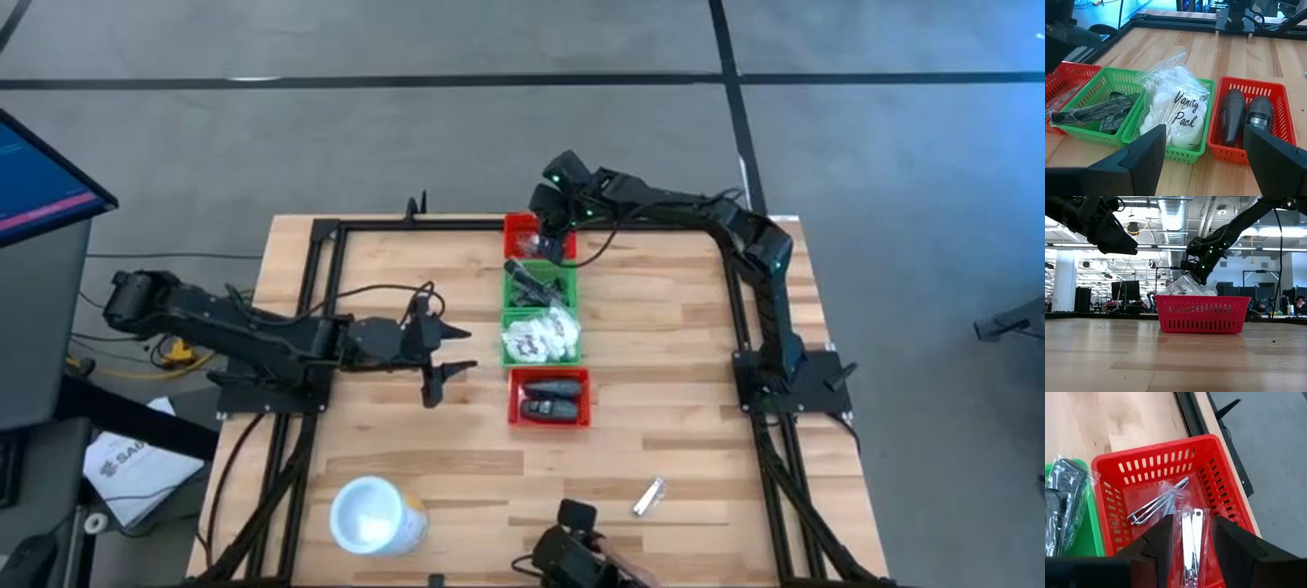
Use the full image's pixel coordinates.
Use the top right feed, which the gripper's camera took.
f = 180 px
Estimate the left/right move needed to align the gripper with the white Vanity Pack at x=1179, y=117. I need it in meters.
Left: 0.027 meters.

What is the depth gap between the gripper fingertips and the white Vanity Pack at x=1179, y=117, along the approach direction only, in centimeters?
Approx. 11.6 centimeters.

